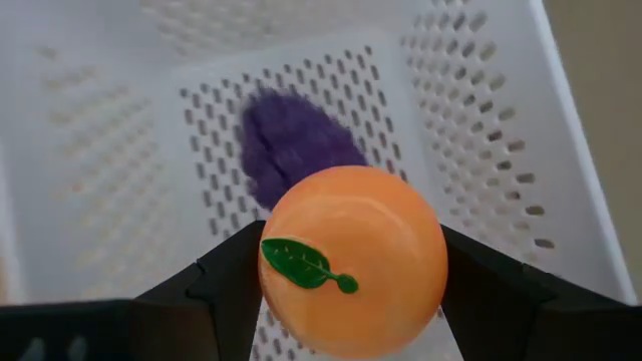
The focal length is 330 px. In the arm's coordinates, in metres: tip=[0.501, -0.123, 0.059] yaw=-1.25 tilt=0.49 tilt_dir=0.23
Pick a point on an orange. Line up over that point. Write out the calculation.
Orange: at (351, 212)
Where the gripper would land: (353, 240)
Offset right in the picture: about -0.005 m
Offset up in the picture: about 0.008 m
Picture right, in the arm's axes = (cos(yaw), sin(yaw)) = (cos(-1.25), sin(-1.25)) = (0.315, -0.949)
Picture up, in the arm's axes = (-sin(yaw), cos(yaw)) = (0.949, 0.315)
Move = offset right * picture right + offset up * picture up = -0.005 * (0.315, -0.949) + 0.008 * (0.949, 0.315) = (0.006, 0.007) m
New position = tip + move = (0.501, -0.123) + (0.006, 0.007) = (0.507, -0.116) m
Length of the move = sqrt(0.006^2 + 0.007^2) = 0.009 m
Lined up before moving (within 0.02 m)? 0.009 < 0.02, so yes
